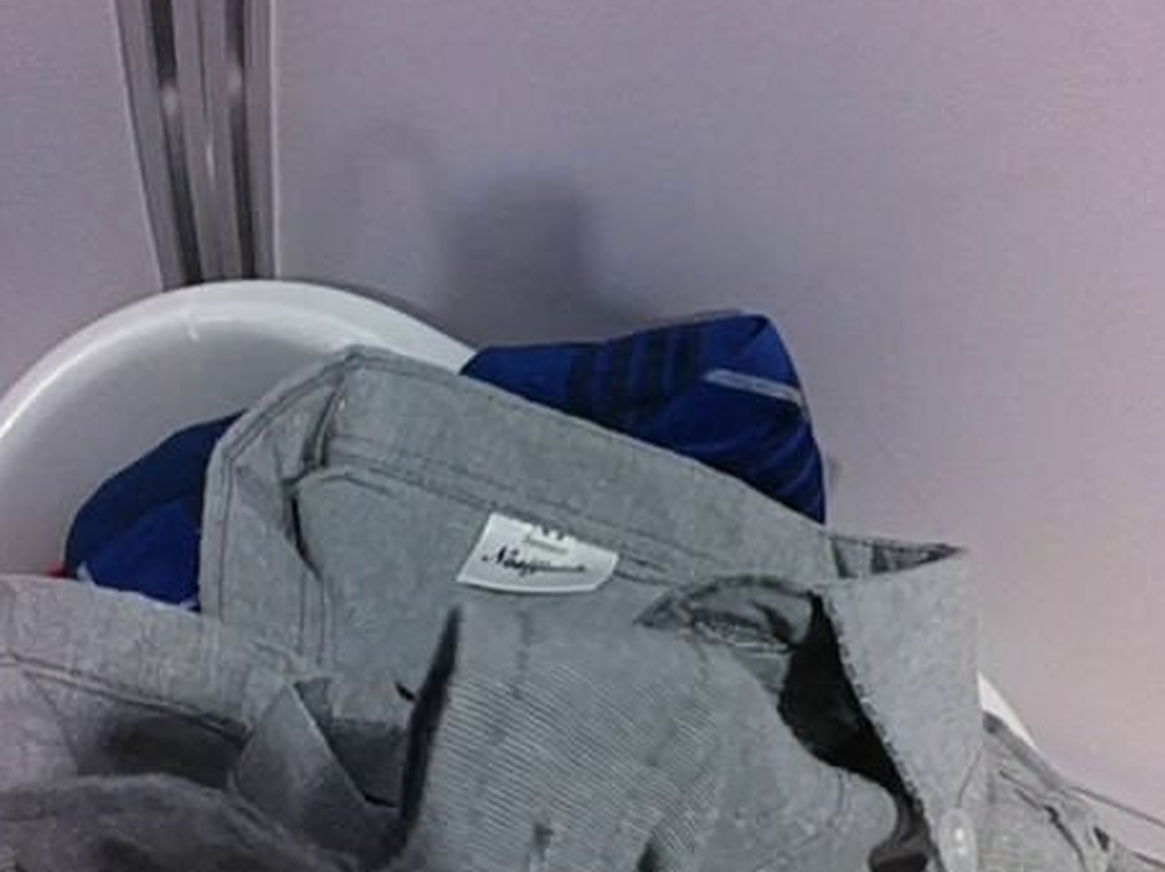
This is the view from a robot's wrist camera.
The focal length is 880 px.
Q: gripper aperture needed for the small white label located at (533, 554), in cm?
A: 1.5 cm.
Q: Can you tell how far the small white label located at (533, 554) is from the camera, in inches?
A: 7.8 in.
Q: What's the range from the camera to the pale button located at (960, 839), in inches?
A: 5.2 in.
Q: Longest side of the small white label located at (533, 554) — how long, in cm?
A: 3.1 cm.
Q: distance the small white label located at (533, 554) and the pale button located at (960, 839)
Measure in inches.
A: 4.4 in.
